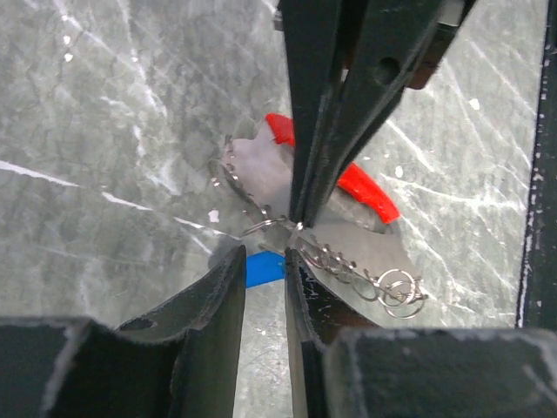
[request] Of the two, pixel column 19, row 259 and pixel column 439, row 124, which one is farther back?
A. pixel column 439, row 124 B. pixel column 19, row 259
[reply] A
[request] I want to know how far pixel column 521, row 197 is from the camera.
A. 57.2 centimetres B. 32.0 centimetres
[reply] B
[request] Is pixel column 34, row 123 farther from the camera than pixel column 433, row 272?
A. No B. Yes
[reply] A
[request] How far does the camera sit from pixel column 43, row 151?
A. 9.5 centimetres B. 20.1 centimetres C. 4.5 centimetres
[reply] B
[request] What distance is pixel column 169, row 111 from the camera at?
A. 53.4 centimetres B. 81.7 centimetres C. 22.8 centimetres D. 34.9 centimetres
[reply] C
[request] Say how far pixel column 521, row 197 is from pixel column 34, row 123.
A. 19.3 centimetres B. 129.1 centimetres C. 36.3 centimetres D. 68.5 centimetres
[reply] C
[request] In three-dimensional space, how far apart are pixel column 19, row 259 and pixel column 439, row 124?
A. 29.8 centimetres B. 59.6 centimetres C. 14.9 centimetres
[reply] A
